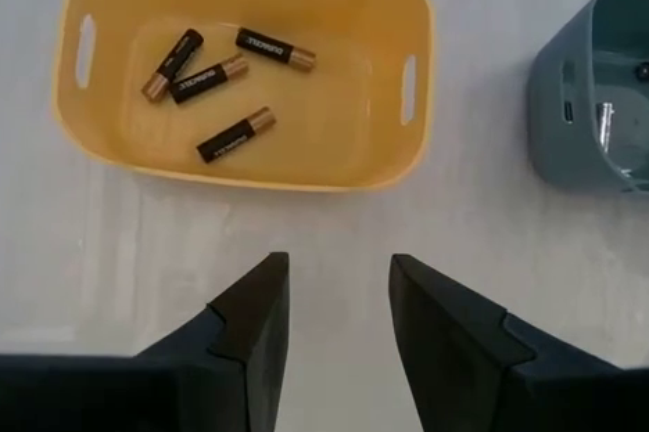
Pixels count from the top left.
What vertical offset, in the gripper frame, lies between the dark cylindrical battery at (258, 122) and the gripper's approach axis?
up: 13 mm
what depth is the dark cylindrical battery at (258, 122) at
a. 231 mm
b. 454 mm
c. 118 mm
a
quick check: the dark cylindrical battery at (258, 122) left or right of the tool tip
a. right
b. left
b
